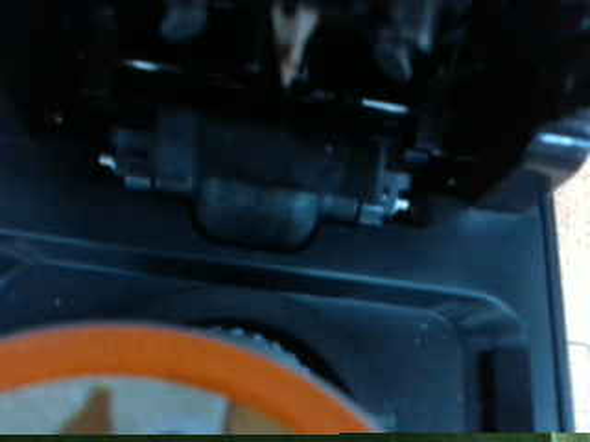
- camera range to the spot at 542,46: 8cm
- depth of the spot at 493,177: 10cm
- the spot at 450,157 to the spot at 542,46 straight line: 4cm
